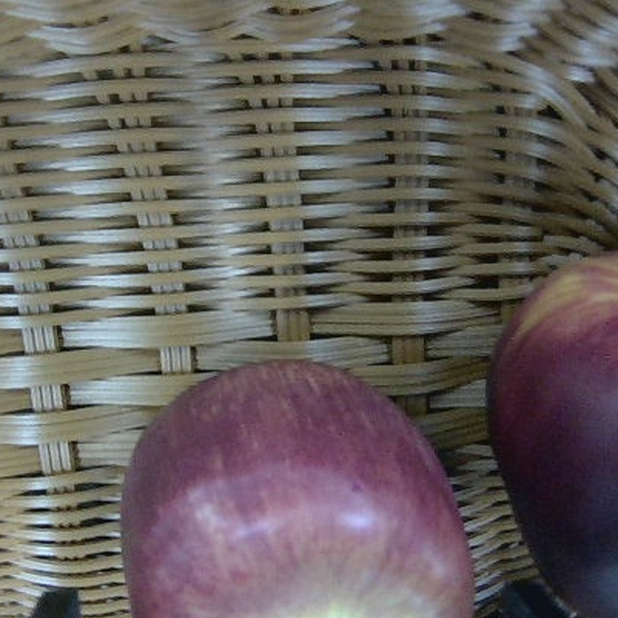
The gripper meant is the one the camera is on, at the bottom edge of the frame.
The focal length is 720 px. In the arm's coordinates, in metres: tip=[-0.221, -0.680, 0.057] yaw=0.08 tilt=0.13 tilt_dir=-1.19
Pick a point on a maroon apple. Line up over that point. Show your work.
Maroon apple: at (301, 581)
Where the gripper would land: (287, 604)
Gap right in the image ≈ 0.000 m
Gap up in the image ≈ 0.022 m
Image right, in the arm's axes = (cos(yaw), sin(yaw)) = (cos(0.08), sin(0.08)) = (0.997, 0.080)
Image up, in the arm's axes = (-sin(yaw), cos(yaw)) = (-0.080, 0.997)
Move = gap right × image right + gap up × image up = 0.000 × (0.997, 0.080) + 0.022 × (-0.080, 0.997) = (-0.002, 0.022) m
Target = tip + move = (-0.221, -0.680) + (-0.002, 0.022) = (-0.223, -0.658) m
Length of the move = √((-0.002)² + 0.022²) = 0.022 m
Already lined up (within 0.02 m)? 0.022 ≥ 0.02, so no
